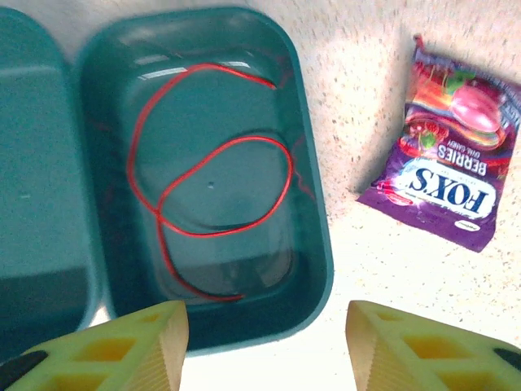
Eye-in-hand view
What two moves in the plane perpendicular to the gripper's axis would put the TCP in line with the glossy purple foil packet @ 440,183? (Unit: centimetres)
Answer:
right: 14.8 centimetres, down: 3.4 centimetres
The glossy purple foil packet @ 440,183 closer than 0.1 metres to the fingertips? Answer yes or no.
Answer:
no
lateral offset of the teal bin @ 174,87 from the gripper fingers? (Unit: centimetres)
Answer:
left: 8.1 centimetres
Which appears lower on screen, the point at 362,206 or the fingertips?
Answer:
the fingertips
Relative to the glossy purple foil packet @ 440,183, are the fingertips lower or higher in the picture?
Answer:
lower
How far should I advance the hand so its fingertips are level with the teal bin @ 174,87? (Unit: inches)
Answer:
9.1 inches
